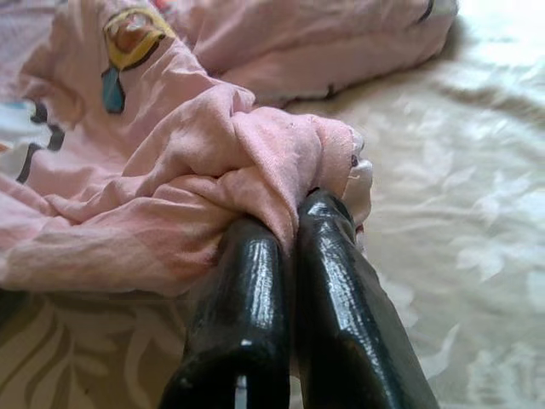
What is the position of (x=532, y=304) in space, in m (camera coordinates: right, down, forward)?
(0.151, 0.061, 0.193)

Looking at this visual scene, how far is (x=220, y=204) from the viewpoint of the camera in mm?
95

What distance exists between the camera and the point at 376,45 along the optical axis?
0.37 meters

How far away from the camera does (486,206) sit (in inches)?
9.65

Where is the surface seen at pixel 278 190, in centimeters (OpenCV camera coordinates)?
(0.2, -0.2, 8.0)

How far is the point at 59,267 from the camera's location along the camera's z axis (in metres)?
0.12

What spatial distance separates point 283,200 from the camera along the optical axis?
79 mm

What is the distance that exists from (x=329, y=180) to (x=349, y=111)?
0.826ft

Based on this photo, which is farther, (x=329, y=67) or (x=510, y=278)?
(x=329, y=67)

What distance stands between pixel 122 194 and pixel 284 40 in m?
0.26

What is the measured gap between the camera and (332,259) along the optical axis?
64 millimetres

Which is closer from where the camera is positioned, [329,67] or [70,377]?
[70,377]

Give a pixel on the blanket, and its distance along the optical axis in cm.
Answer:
(281, 148), 9.4 cm

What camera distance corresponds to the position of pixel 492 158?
0.28m

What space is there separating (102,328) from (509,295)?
232 mm

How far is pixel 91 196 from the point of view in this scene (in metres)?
0.20

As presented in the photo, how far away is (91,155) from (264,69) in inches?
7.16

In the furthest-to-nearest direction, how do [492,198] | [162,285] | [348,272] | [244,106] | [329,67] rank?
[329,67]
[492,198]
[244,106]
[162,285]
[348,272]
